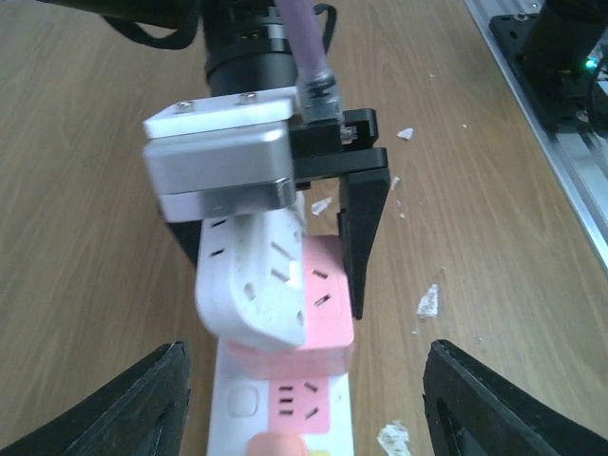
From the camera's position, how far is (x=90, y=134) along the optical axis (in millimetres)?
382

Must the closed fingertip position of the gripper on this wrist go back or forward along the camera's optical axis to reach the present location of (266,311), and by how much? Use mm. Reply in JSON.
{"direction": "forward", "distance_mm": 44}

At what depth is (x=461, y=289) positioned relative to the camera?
0.887 feet

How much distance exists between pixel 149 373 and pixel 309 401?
0.461ft

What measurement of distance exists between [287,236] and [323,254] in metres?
0.027

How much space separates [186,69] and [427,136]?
287mm

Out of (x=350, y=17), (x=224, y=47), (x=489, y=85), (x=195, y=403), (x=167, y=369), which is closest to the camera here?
(x=167, y=369)

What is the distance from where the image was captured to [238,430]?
192 mm

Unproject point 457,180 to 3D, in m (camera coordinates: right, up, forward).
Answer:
(0.136, 0.046, 0.327)

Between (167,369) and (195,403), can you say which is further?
(195,403)

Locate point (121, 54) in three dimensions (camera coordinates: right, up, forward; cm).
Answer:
(-22.7, 22.2, 46.1)

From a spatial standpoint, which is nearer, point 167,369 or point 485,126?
point 167,369

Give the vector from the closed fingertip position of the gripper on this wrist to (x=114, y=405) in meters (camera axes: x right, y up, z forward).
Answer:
(-0.032, 0.005, -0.033)

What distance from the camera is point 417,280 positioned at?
27.6cm

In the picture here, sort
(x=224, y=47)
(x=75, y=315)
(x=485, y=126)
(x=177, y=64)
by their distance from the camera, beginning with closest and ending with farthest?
(x=224, y=47) → (x=75, y=315) → (x=485, y=126) → (x=177, y=64)

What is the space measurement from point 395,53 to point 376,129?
323 millimetres

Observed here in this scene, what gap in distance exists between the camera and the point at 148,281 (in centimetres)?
28.6

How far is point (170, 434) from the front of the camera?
0.082 m

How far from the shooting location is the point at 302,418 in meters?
0.192

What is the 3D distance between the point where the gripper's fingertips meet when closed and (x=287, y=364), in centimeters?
9.0

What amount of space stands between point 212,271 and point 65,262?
23.7 cm

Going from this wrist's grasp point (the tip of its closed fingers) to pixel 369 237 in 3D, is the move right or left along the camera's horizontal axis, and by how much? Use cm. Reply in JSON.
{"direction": "right", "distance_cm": 3.0}

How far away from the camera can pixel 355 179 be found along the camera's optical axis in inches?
6.25

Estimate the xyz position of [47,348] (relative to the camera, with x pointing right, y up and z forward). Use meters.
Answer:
(-0.181, -0.082, 0.261)

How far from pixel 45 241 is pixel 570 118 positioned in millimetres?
489

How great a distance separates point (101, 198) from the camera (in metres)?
0.335

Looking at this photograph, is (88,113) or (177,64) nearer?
(88,113)
